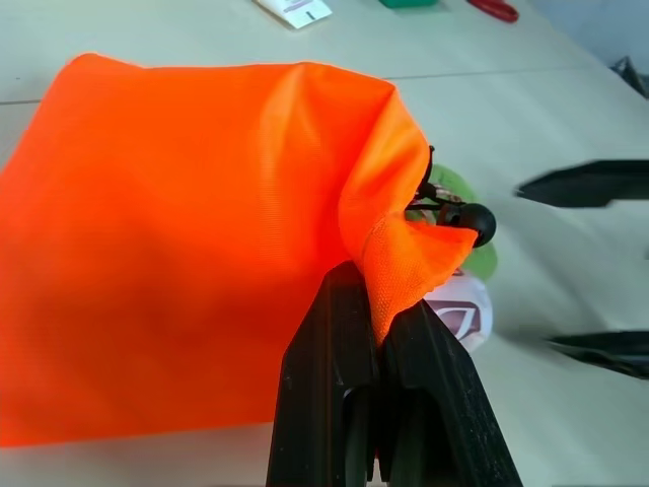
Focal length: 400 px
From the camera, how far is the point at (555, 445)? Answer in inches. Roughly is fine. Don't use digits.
Six inches
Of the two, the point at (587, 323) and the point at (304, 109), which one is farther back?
The point at (587, 323)
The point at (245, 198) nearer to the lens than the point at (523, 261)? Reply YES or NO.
YES
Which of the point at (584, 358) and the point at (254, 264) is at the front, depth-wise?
The point at (254, 264)
